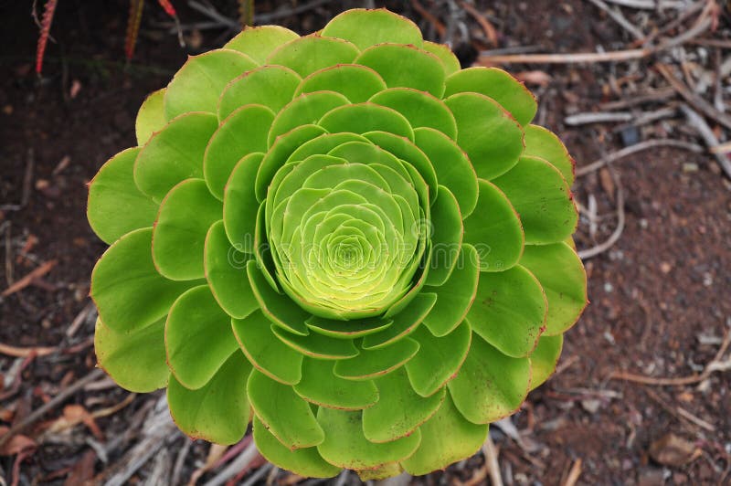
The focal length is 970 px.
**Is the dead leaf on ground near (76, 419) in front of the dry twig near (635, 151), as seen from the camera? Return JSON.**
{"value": true}

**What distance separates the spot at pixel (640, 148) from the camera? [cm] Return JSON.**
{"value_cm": 81.5}

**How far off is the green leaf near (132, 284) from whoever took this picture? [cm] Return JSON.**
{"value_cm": 50.1}

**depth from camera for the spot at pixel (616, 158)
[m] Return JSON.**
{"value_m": 0.811}

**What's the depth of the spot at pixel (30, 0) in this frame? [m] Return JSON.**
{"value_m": 0.738}

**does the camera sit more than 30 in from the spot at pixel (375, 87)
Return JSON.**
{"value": false}

